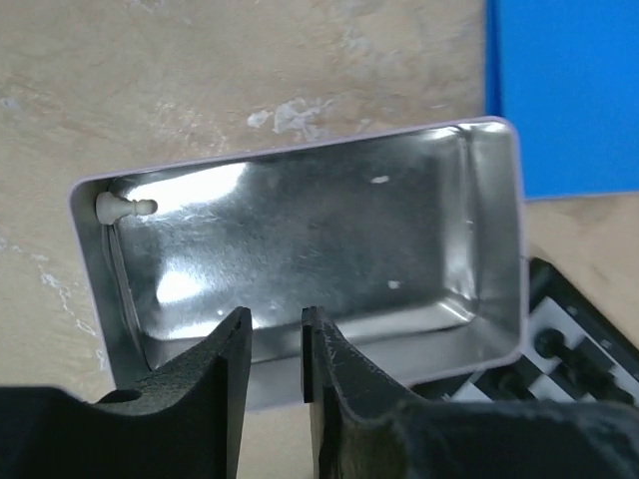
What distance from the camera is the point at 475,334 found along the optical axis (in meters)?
0.229

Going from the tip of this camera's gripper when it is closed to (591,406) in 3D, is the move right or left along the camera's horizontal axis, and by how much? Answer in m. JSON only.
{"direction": "right", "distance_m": 0.034}

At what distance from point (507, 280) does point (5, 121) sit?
0.256m

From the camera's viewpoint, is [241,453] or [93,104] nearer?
[93,104]

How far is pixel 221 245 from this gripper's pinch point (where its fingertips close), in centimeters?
8.9

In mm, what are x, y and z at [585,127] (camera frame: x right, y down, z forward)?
(137, -58, 225)

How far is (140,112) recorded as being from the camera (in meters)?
0.210

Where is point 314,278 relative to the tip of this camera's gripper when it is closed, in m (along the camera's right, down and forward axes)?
(0.010, -0.005, 0.086)

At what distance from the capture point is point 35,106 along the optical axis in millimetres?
203

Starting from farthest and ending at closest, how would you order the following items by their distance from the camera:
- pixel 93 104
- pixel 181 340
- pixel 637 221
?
pixel 637 221, pixel 181 340, pixel 93 104

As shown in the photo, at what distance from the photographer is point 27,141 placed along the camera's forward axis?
205mm

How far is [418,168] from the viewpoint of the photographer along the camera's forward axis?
0.232m

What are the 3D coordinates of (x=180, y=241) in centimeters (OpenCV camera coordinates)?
(-7.3, 0.1, 22.1)

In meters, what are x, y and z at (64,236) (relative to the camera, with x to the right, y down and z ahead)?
(-0.131, -0.002, 0.215)

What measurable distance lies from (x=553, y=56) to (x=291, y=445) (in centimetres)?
25.4

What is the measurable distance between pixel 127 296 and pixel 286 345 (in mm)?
88

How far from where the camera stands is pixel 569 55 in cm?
22.0

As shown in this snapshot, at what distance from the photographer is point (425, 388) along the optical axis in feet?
0.788

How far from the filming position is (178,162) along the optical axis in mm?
210

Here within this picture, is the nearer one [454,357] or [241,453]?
[454,357]

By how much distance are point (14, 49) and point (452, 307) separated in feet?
0.858

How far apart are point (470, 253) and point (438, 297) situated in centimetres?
3.0

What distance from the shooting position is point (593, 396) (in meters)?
0.251

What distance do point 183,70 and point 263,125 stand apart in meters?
0.047

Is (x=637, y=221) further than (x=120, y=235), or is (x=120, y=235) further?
(x=637, y=221)

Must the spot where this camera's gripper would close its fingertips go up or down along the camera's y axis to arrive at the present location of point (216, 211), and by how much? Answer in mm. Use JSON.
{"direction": "up", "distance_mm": 41}

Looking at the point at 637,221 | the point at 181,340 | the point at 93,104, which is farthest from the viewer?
the point at 637,221
